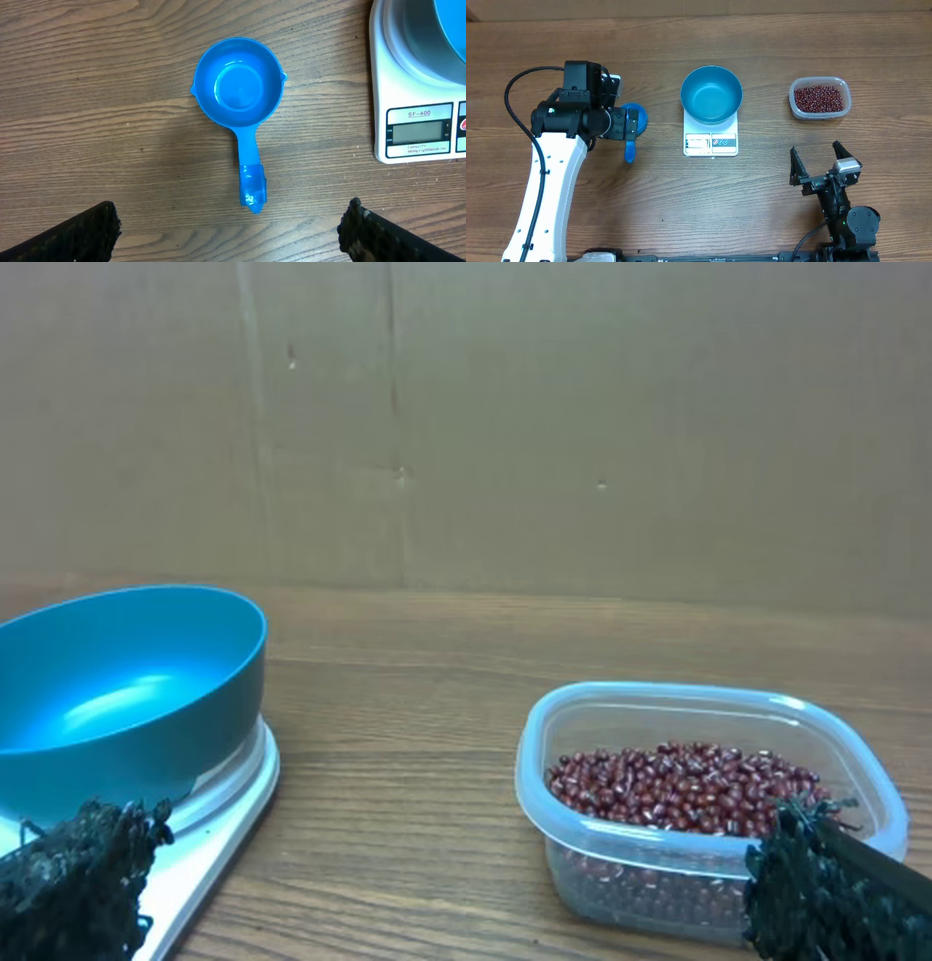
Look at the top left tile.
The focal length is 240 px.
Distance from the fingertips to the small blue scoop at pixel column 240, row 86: 194 mm.
